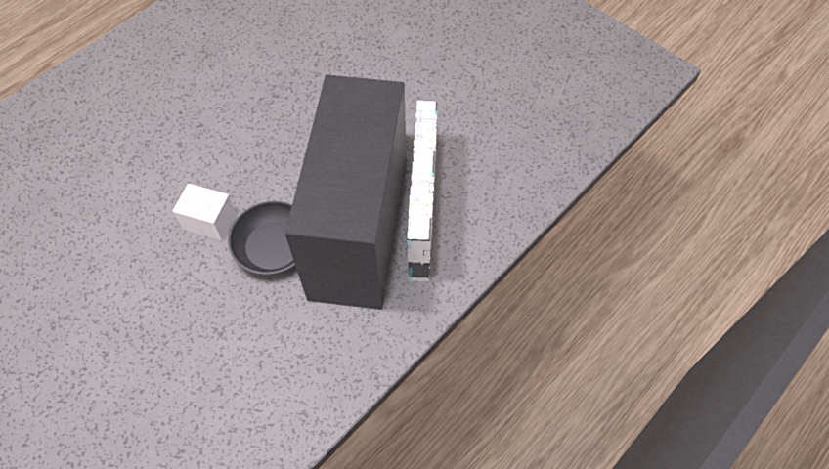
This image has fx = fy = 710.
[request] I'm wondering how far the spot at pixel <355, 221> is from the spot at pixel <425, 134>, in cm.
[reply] 20.8
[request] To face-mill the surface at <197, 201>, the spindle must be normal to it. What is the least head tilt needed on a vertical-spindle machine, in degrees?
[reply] 0
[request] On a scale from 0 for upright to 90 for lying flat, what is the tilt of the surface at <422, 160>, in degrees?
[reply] 90
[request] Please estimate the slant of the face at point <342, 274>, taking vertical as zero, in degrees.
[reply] 0
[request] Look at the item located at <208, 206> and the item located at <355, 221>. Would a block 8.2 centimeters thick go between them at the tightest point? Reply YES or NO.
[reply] YES
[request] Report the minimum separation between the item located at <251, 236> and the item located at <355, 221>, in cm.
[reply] 0.6
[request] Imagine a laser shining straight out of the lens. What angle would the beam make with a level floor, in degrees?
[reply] 60
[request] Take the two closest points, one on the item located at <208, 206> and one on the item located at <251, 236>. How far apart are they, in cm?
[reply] 1.6
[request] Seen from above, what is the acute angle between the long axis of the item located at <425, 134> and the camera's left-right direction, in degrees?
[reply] 87
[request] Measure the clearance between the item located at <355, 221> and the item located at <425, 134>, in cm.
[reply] 1.5
